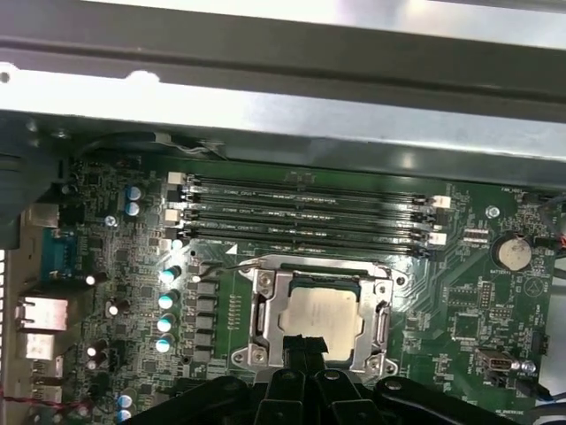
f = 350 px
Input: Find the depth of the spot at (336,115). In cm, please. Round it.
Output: ~6 cm.
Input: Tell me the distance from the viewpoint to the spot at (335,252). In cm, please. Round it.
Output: ~21 cm.
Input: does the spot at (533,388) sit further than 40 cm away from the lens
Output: No.
